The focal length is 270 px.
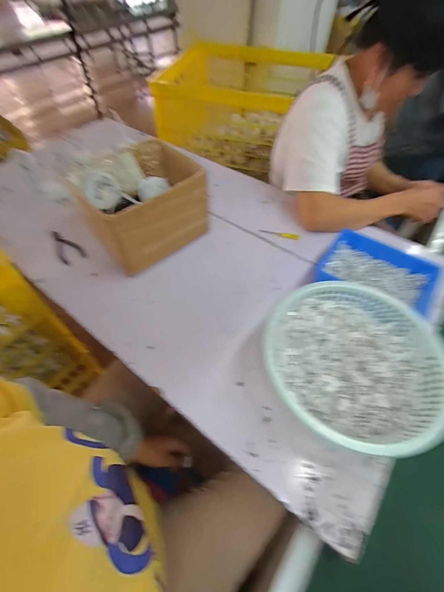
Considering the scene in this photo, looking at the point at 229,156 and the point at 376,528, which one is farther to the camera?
the point at 229,156

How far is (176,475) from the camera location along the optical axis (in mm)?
672

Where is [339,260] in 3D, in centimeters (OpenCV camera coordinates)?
(24.9, -7.5, 56.8)

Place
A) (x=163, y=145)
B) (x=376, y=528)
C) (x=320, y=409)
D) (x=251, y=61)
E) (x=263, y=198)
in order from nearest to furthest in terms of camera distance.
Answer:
(x=320, y=409) → (x=163, y=145) → (x=263, y=198) → (x=376, y=528) → (x=251, y=61)

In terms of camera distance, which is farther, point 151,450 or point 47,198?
point 47,198

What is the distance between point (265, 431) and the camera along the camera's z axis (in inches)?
15.83

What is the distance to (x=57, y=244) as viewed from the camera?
64.4 cm

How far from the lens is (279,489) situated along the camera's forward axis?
36.3cm

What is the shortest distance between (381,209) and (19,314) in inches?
34.37

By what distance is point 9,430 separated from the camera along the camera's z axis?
23.9 cm

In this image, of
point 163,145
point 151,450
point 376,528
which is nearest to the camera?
point 151,450

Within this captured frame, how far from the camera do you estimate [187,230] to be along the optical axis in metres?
0.603

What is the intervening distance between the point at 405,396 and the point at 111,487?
392 millimetres

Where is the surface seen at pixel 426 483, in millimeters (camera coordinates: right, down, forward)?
(662, 608, 867)

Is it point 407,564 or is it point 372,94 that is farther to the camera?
point 407,564

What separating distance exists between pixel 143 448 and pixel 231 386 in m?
0.216

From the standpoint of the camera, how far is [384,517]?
848 millimetres

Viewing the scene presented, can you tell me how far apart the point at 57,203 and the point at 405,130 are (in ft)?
4.898

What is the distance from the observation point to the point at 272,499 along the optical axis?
1.514ft

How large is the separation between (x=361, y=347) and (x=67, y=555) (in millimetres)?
420

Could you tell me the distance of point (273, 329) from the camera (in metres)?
0.418

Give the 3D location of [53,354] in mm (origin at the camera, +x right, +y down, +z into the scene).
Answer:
(-481, 167, 766)

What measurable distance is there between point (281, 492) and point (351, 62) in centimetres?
85.8
